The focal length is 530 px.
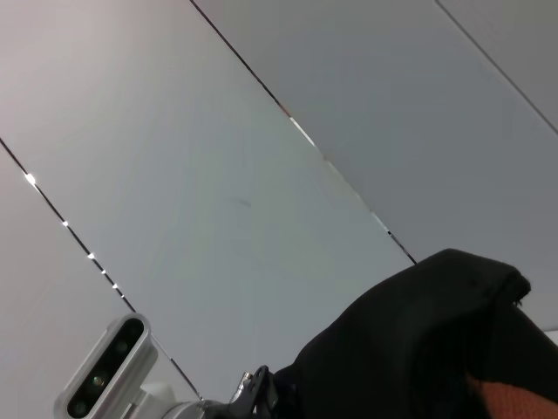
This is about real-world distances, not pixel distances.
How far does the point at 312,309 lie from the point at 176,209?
0.910 ft

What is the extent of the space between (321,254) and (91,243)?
1.208 ft

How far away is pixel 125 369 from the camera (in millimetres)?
354

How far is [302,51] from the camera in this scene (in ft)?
2.67

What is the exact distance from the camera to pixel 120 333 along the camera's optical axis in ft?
1.18

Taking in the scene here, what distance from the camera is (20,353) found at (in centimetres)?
76.6

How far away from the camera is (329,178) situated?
92.9cm

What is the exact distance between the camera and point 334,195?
925 millimetres

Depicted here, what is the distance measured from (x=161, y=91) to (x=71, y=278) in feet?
1.10

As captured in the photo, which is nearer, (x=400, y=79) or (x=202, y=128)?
(x=400, y=79)

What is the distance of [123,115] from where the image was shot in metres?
0.87

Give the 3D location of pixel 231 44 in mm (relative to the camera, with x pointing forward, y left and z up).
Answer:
(927, 93, 291)

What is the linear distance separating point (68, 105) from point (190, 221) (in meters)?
0.27

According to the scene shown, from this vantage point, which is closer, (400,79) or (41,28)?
(400,79)

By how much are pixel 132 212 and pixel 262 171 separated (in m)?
0.23

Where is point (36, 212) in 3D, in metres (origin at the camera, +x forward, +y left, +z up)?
(0.811, 0.378, -0.003)

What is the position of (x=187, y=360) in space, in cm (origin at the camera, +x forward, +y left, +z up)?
(81.2, 14.8, -22.8)

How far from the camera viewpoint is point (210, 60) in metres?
0.92

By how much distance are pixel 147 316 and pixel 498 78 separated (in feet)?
1.93

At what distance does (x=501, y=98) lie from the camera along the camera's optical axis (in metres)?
0.62
